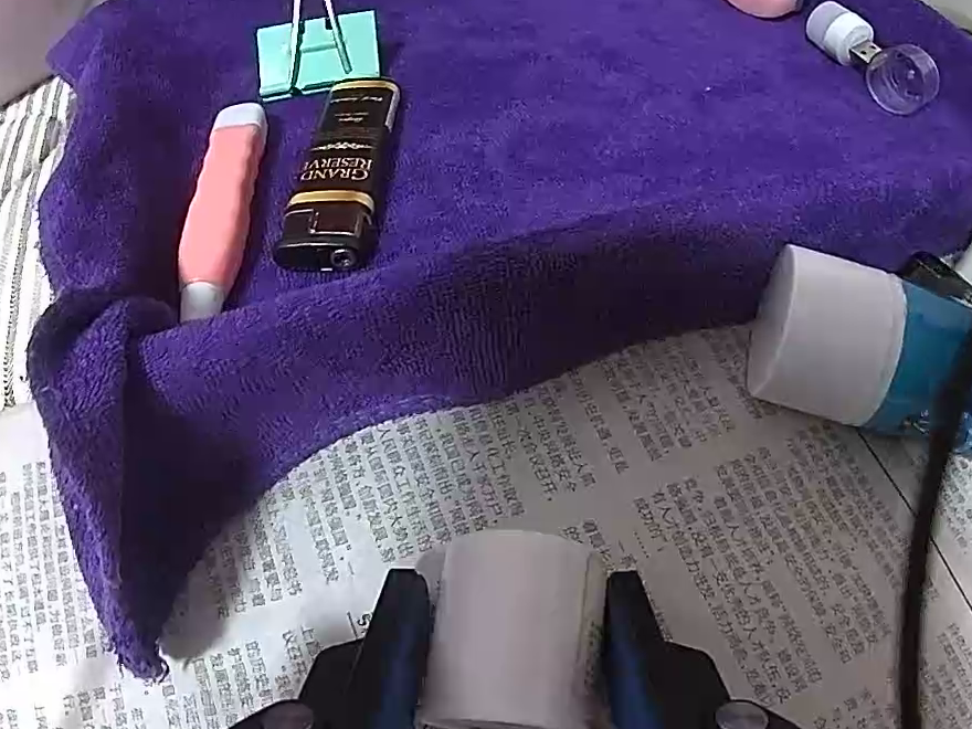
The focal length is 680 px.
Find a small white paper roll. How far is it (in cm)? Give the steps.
Pixel: (519, 597)
Endpoints: (434, 623), (599, 646)
Size in the image = √((599 - 434)² + (646 - 623)²) = 167 px
True size ≈ 2.7 cm
Distance = focal length · true size / size in the image = 680 · 2.7 / 167 = 11.0 cm
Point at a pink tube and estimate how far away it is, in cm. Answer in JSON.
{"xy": [212, 242], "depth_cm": 15.3}
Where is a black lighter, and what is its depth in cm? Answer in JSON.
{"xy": [329, 218], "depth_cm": 15.8}
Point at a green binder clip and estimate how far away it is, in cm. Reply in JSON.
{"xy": [304, 57], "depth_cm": 19.8}
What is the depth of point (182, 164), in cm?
18.1
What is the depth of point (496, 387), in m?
0.146
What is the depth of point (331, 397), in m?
0.130
